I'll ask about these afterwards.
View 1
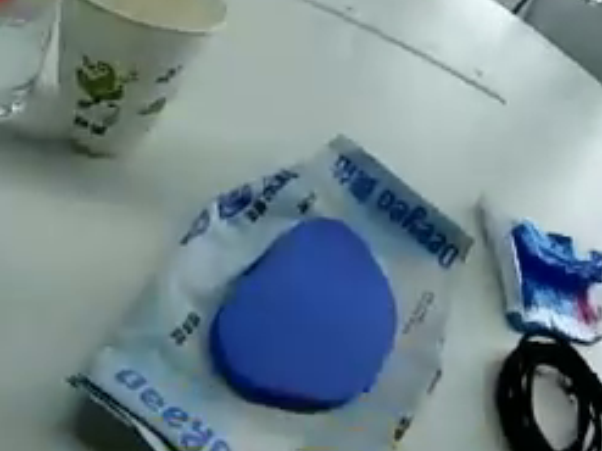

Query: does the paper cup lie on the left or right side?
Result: left
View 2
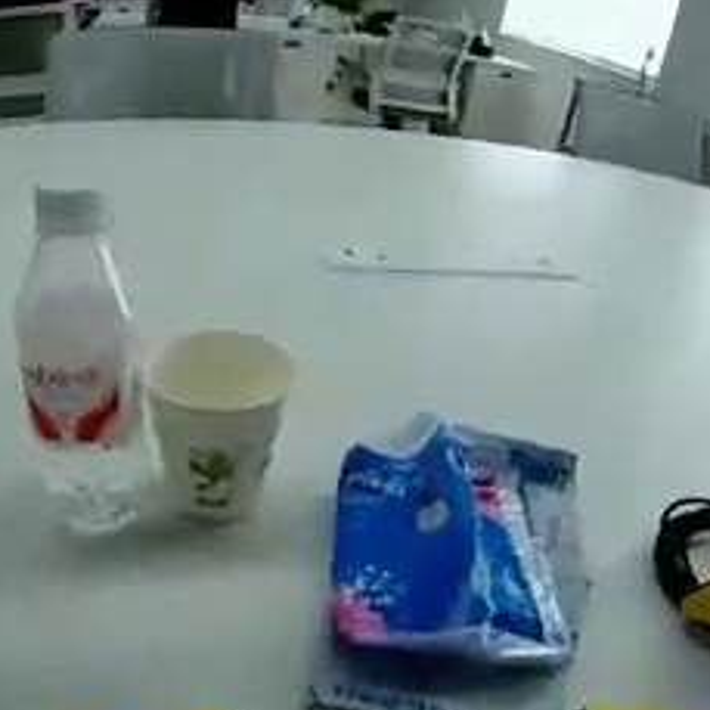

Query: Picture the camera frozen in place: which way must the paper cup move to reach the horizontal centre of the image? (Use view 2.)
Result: right
